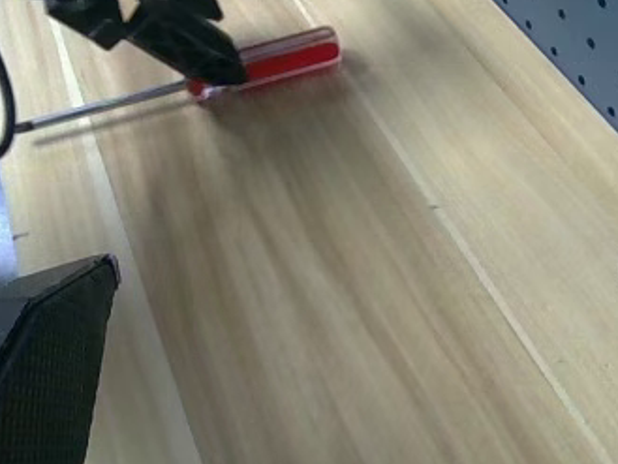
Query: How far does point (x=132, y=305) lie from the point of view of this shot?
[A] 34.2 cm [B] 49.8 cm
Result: A
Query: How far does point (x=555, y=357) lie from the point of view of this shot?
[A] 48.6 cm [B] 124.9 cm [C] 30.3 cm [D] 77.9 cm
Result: C
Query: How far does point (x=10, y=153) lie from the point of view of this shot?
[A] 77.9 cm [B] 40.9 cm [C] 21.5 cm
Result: B
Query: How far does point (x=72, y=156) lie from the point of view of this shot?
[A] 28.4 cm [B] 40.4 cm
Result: B
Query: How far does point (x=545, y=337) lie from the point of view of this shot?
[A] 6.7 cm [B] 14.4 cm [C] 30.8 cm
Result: C
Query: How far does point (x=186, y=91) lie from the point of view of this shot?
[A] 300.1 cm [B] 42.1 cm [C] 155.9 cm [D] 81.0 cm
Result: B
